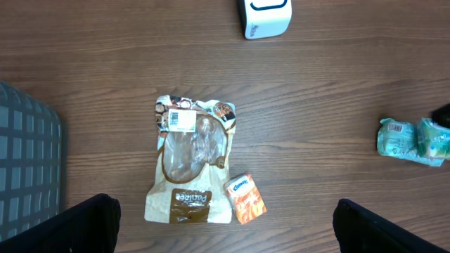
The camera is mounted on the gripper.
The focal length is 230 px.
**In this image, is the grey basket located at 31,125 less than 60 centimetres from the tips of the fingers? Return a boolean.**
true

**How far ahead, along the approach direction, is the bag located at 186,199 from the gripper fingers? Use cm. Roughly is fine. Don't use digits.**
twenty-three centimetres

**From the tips of the fingers, how far is it to the white label located at 181,117? Use cm. Roughly is fine. Don't use digits.**
thirty-three centimetres

**Side offset from my fingertips to the bag located at 186,199? Use cm. Roughly is fine. Don't use digits.**
left: seven centimetres

